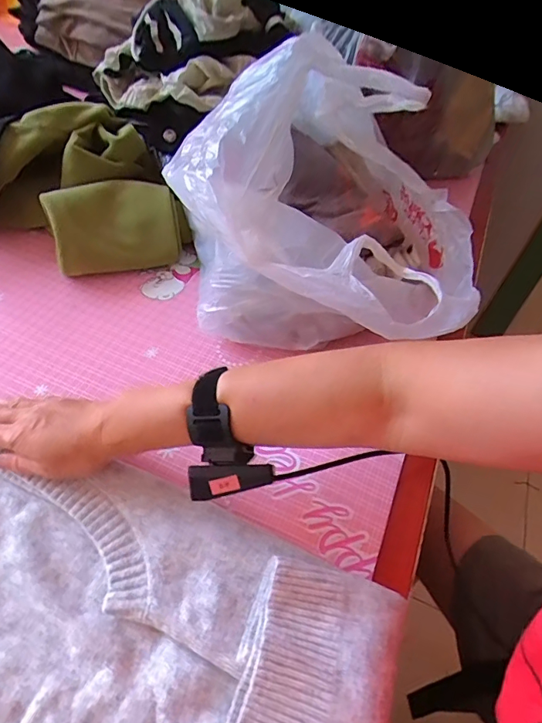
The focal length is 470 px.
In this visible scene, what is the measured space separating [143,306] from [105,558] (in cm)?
30.5

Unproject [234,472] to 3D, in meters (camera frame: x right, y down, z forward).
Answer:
(-0.030, 0.090, 0.380)

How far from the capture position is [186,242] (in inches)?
25.05

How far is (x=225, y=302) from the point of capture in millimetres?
508

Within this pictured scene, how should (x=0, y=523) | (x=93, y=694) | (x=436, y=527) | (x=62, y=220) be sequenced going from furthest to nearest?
(x=436, y=527) → (x=62, y=220) → (x=0, y=523) → (x=93, y=694)

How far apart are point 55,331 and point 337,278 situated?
330 mm

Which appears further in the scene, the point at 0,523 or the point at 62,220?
the point at 62,220

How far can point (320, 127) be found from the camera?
0.57 m

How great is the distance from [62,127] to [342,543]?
599 mm

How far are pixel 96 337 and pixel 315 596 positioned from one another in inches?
14.35

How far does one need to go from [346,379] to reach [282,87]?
29.8 cm

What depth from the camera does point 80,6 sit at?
0.83 metres

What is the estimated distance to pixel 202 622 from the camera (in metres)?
0.35

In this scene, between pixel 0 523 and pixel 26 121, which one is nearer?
pixel 0 523

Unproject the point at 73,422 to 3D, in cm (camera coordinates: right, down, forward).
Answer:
(-16.6, 5.1, 39.2)

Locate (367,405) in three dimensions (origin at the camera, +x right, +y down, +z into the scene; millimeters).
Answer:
(67, 31, 326)

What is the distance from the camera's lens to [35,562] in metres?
0.37

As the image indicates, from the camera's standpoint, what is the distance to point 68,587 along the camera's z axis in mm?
368

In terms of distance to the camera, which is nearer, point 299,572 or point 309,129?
point 299,572

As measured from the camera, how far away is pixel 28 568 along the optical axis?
371 millimetres

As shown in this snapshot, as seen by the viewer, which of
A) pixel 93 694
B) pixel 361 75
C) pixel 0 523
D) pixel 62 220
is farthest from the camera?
pixel 62 220

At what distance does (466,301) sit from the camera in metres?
0.46

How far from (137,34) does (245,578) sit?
726mm
